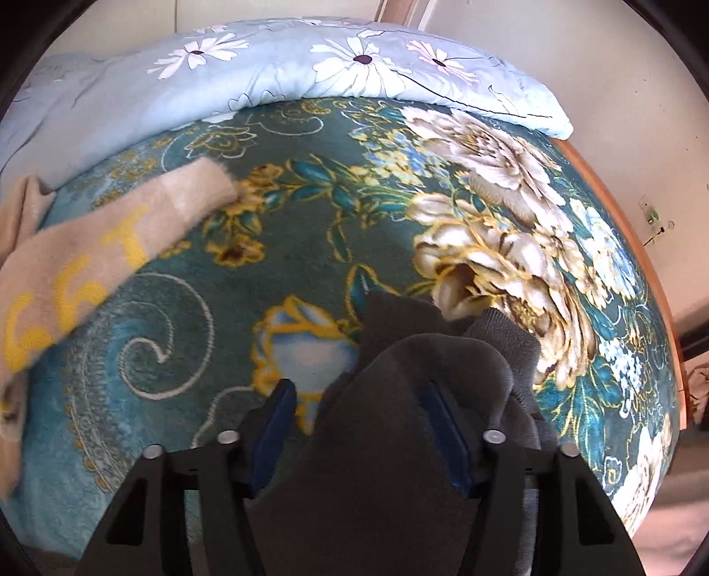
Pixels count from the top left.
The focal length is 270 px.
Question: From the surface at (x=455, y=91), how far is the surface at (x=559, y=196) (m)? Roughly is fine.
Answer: Estimated: 0.24 m.

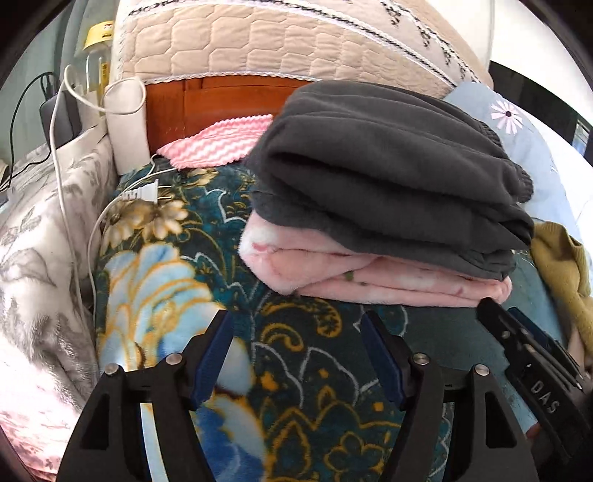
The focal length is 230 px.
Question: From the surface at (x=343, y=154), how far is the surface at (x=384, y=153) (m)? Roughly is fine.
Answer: Estimated: 0.02 m.

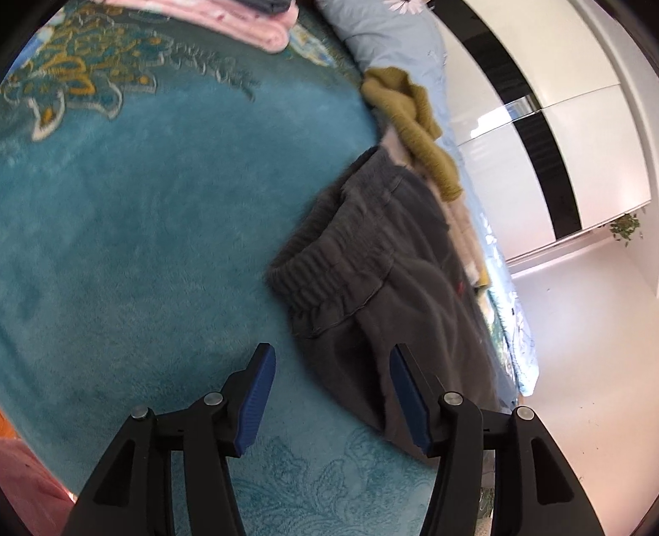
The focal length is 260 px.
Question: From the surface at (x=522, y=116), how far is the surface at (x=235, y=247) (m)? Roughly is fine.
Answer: Estimated: 4.65 m.

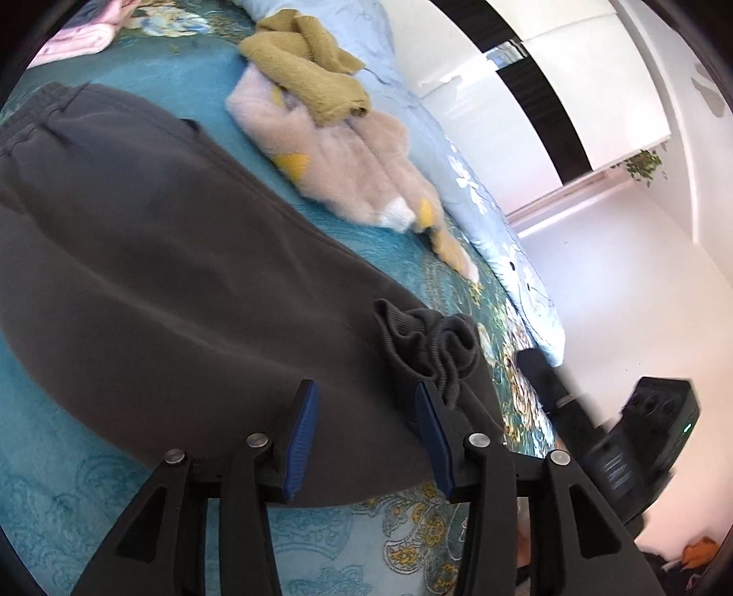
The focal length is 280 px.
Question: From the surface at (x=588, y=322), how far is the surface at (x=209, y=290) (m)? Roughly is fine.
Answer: Estimated: 3.02 m.

